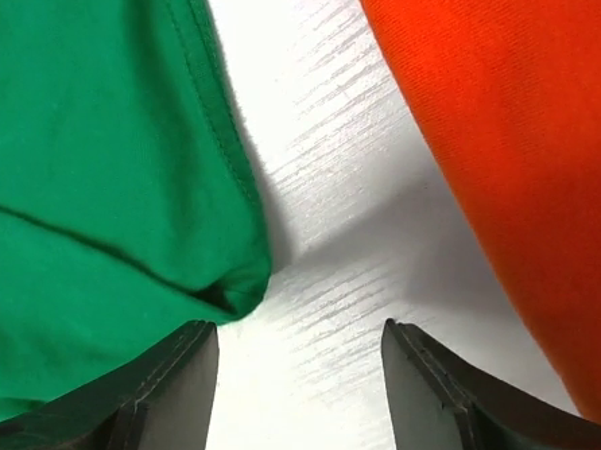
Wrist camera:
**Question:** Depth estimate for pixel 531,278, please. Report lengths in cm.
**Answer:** 10.8 cm

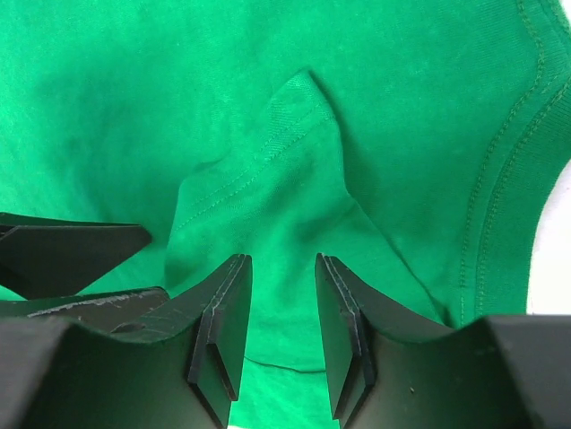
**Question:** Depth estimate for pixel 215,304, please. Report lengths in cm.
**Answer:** 8.9 cm

